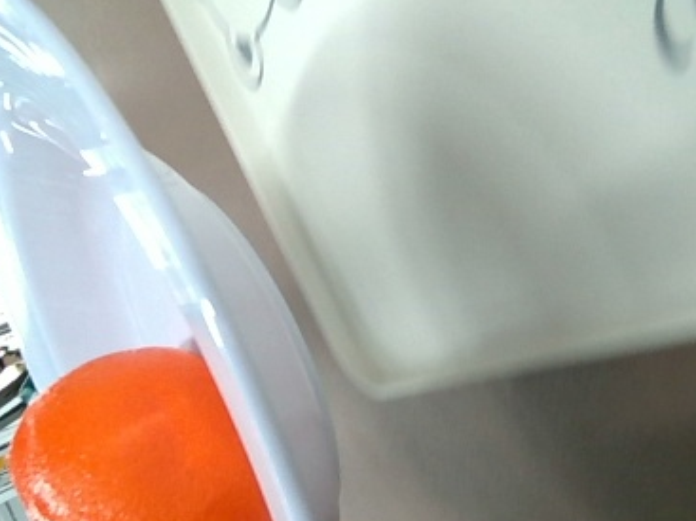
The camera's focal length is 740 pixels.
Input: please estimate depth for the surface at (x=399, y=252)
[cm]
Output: 28.7 cm
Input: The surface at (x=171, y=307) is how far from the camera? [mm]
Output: 217 mm
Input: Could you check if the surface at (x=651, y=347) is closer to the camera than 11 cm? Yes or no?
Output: no
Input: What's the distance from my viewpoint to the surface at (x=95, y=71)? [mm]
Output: 642 mm
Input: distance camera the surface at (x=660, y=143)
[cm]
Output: 16.5 cm
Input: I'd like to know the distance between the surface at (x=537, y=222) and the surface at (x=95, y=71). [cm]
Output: 53.0 cm
